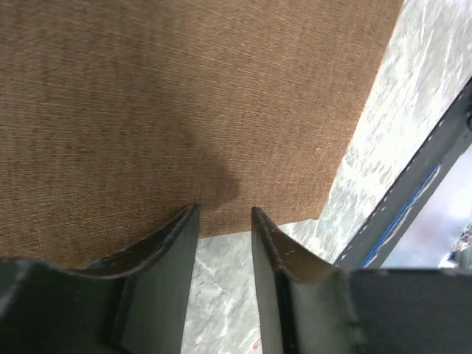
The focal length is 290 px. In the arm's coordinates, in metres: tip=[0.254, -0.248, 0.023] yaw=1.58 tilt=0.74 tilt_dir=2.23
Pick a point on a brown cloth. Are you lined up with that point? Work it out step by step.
Brown cloth: pixel (144, 108)
Where the gripper would land if it went straight down: (217, 208)
Offset right in the picture ≈ -0.032 m
Offset up in the picture ≈ 0.057 m
Picture right, in the arm's axes = (cos(yaw), sin(yaw)) = (cos(1.58), sin(1.58)) = (-0.009, 1.000)
Picture up, in the arm's axes = (-sin(yaw), cos(yaw)) = (-1.000, -0.009)
Move = offset right × picture right + offset up × picture up = -0.032 × (-0.009, 1.000) + 0.057 × (-1.000, -0.009) = (-0.057, -0.033) m
New position = tip + move = (0.254, -0.248) + (-0.057, -0.033) = (0.197, -0.281) m
Length of the move = √((-0.057)² + (-0.033)²) = 0.066 m
Lined up (within 0.02 m)? 0.066 ≥ 0.02, so no
